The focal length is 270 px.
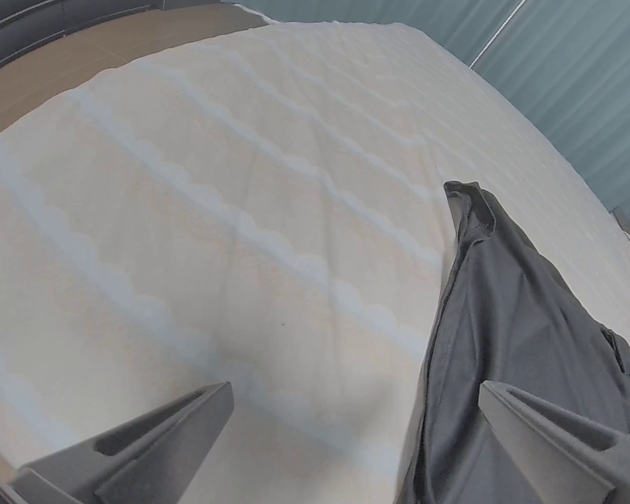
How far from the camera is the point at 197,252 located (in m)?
0.152

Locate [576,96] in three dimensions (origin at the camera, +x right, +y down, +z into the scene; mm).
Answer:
(1316, -834, 870)

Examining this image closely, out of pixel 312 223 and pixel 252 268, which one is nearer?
pixel 252 268

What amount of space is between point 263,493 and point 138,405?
71mm

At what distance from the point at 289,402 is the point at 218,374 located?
0.127ft

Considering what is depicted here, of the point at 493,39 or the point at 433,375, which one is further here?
the point at 493,39

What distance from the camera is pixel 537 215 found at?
1.167ft

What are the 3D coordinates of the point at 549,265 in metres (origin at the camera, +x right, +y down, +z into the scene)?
(0.298, 0.016, 0.267)

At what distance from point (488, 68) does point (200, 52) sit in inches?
58.59

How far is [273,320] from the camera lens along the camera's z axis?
14.7 cm

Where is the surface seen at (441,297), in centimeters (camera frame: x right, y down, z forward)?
(9.9, 3.6, 19.6)

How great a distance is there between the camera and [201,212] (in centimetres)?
16.5

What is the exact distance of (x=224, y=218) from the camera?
169 mm

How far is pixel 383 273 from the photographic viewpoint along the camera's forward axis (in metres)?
0.190

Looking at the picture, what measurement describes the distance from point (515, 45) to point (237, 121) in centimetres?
153.9

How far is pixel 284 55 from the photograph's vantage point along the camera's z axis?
0.304 meters

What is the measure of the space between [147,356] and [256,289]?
0.067 m

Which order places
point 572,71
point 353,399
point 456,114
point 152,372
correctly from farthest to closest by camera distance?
point 572,71
point 456,114
point 353,399
point 152,372

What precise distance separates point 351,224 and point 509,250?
0.191 m

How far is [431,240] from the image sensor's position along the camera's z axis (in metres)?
0.225

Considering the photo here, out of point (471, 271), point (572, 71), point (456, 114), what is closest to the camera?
point (471, 271)

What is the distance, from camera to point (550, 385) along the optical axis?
18.2 centimetres

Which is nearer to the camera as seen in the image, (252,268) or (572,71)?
(252,268)
